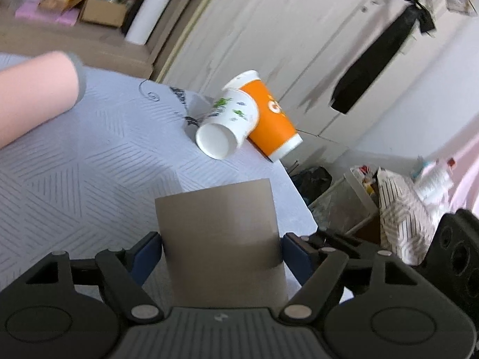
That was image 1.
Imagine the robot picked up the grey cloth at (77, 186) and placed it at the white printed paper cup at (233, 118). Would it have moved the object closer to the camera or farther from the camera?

farther

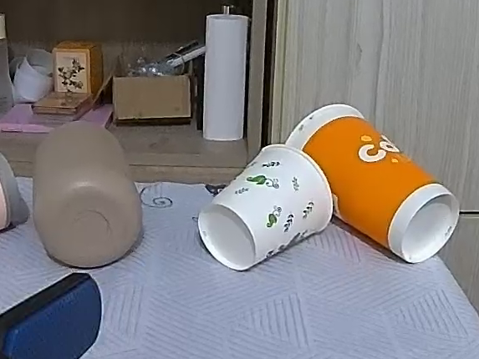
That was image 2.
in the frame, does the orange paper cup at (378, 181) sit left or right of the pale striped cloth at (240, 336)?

right

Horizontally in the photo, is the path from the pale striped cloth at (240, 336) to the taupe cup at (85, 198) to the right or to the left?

left

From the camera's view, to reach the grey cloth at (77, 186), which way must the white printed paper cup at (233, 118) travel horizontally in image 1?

left

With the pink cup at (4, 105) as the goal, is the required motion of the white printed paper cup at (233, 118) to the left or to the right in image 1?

left

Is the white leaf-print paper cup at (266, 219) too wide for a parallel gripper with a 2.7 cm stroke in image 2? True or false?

true

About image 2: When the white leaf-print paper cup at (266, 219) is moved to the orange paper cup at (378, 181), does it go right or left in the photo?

right

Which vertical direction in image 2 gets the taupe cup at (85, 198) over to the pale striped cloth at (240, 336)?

down

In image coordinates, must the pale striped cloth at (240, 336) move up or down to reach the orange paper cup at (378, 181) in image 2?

up

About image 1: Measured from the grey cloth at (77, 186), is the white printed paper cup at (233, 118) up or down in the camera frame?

up

